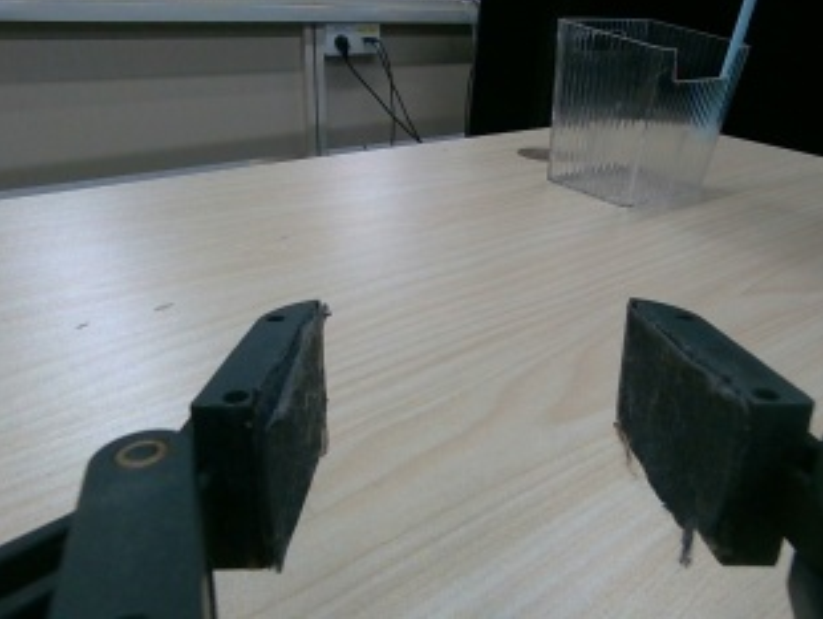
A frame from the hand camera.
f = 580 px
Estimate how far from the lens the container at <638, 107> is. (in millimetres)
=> Around 368 mm
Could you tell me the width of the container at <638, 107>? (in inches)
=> Around 4.7 in
